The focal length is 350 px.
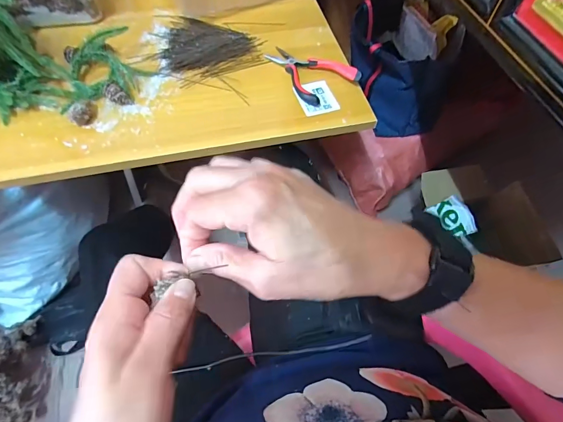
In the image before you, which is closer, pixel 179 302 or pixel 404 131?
pixel 179 302

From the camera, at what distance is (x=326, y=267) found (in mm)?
182

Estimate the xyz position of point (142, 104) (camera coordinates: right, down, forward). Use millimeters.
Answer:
(-185, -142, 465)

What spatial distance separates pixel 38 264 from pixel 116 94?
0.46m

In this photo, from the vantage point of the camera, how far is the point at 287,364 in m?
0.36

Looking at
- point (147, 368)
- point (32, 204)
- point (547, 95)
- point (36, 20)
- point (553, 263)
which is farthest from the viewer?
point (32, 204)

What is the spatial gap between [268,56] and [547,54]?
345 millimetres

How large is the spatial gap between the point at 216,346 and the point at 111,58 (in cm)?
40.6

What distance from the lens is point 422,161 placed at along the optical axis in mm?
889

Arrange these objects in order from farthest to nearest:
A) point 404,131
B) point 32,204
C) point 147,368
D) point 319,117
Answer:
point 404,131 → point 32,204 → point 319,117 → point 147,368

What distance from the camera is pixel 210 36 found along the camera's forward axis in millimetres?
533

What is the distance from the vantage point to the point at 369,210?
907mm

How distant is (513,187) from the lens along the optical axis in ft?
2.22

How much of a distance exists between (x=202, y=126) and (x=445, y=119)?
604 millimetres

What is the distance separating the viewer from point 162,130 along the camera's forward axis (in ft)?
1.46

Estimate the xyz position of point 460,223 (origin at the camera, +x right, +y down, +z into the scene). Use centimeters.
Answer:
(33.2, 2.4, 65.0)

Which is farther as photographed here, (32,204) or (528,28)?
(32,204)

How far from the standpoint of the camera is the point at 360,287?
18.9 centimetres

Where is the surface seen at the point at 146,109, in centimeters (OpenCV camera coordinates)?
(-17.8, -13.4, 46.2)

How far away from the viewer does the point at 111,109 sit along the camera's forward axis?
18.19 inches

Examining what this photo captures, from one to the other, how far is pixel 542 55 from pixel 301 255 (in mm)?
284

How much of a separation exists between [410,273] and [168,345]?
134 millimetres

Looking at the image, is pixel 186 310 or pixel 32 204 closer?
pixel 186 310
